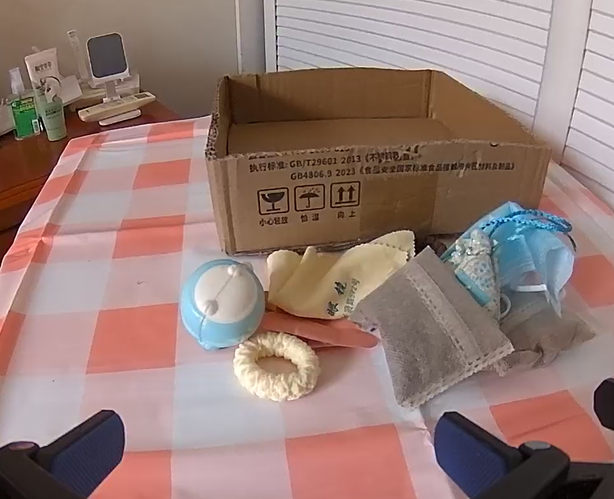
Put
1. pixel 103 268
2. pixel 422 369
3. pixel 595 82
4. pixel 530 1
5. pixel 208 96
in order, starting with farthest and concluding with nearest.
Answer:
pixel 208 96, pixel 530 1, pixel 595 82, pixel 103 268, pixel 422 369

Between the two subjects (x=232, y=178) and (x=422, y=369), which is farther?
(x=232, y=178)

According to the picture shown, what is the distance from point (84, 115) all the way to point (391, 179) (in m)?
0.619

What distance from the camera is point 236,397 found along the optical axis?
24.2 cm

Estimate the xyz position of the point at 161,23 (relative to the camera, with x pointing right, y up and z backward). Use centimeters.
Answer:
(-32.1, 52.7, -97.2)

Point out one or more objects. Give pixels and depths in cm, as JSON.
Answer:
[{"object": "grey pouch", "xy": [431, 334], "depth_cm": 24.3}, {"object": "yellow cloth", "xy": [335, 275], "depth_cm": 29.8}, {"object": "pink-and-white checked cloth", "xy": [131, 314], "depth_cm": 29.5}, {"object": "cream scrunchie", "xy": [276, 366], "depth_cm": 25.8}, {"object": "round light-blue plush", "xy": [222, 304], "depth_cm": 23.6}, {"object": "open cardboard box", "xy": [375, 179], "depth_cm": 32.0}]

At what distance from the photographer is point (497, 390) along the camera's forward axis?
24.3cm

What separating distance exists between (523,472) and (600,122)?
532 millimetres

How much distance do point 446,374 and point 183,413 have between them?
0.139m

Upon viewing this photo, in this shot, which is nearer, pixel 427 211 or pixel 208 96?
pixel 427 211

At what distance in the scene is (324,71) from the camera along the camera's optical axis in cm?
51.6

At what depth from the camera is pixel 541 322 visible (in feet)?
0.848

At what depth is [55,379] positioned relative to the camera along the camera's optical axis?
246 mm

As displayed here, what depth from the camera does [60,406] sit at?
232 millimetres

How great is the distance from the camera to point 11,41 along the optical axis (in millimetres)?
792

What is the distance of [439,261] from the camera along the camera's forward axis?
0.919ft

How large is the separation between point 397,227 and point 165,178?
235 mm

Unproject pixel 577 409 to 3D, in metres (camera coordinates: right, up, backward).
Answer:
(0.154, -0.085, -0.227)
